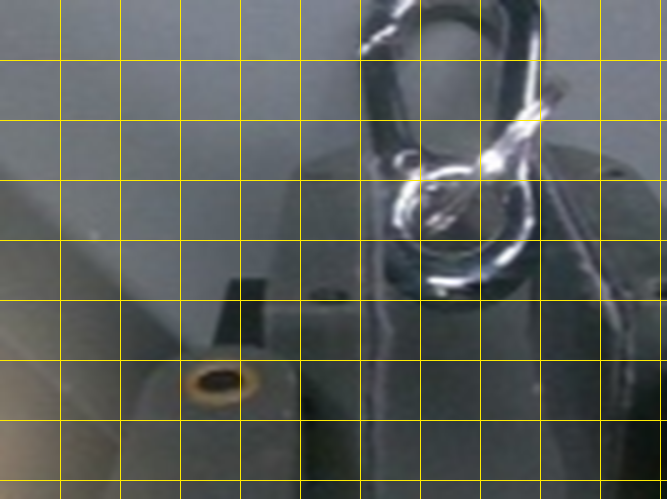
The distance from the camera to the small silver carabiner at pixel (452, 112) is 11.2 cm.
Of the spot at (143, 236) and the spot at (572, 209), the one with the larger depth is the spot at (143, 236).
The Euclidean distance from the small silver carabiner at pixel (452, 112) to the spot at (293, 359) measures 4.6 cm.
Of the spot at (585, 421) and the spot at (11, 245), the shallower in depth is the spot at (585, 421).
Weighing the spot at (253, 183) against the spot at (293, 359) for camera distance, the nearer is the spot at (293, 359).
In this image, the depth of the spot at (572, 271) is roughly 8.8 cm.
